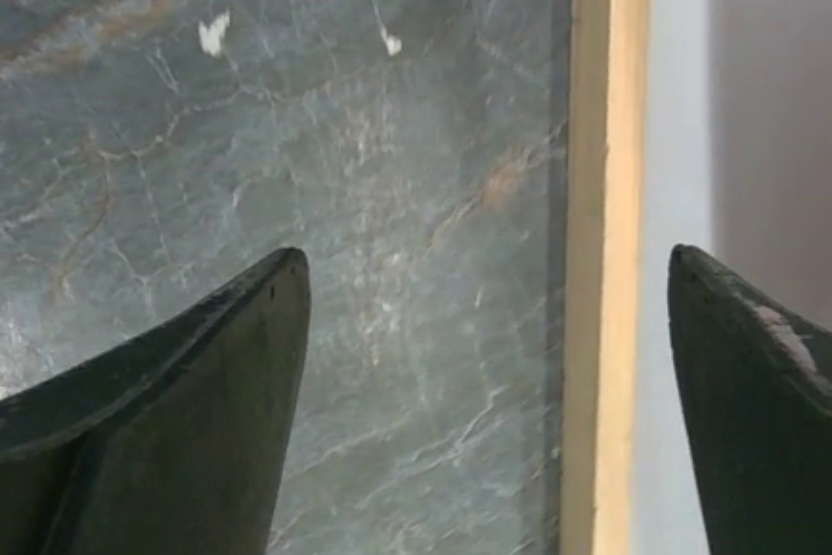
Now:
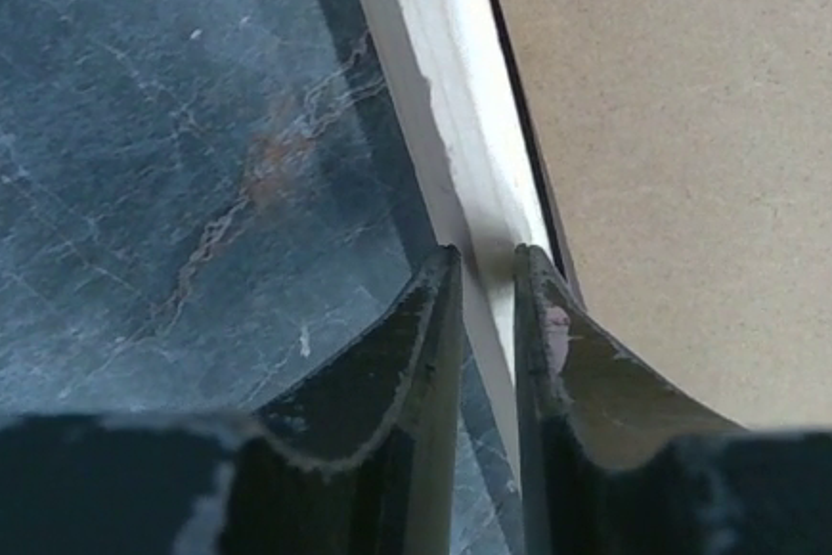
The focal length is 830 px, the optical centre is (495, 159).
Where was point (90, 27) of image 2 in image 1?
[447, 82]
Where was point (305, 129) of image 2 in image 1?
[519, 166]
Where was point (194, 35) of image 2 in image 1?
[487, 100]
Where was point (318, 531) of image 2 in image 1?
on the gripper
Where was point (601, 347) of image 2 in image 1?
on the gripper
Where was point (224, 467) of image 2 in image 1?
on the gripper
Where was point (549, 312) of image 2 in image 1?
on the gripper
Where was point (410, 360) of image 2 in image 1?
on the gripper
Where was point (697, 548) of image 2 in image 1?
on the gripper
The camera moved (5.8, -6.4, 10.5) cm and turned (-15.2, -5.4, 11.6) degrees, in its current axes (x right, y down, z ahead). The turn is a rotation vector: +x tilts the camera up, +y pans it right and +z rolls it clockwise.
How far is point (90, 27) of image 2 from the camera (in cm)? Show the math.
Match in image 1: (447, 82)
Lens distortion: small
Corrected for the turn = (447, 82) rotated by (15.2, 5.4, -11.6) degrees = (486, -145)
Shift in x = 486 - 90 = 396 px
Pixels from centre = 486 - 495 = -9 px
Depth = (focal length * move right - pixels from centre * move ahead) / shift = (830 * 5.8 - (-9) * 10.5) / 396 = (4814 - (-94.5)) / 396 = 4908.5 / 396 = 12.4 cm
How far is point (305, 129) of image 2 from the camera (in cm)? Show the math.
Match in image 1: (519, 166)
Lens distortion: small
Corrected for the turn = (519, 166) rotated by (15.2, 5.4, -11.6) degrees = (578, -72)
Shift in x = 578 - 305 = 273 px
Pixels from centre = 578 - 495 = 83 px
Depth = (focal length * move right - pixels from centre * move ahead) / shift = (830 * 5.8 - 83 * 10.5) / 273 = (4814 - 871.5) / 273 = 3942.5 / 273 = 14.4 cm
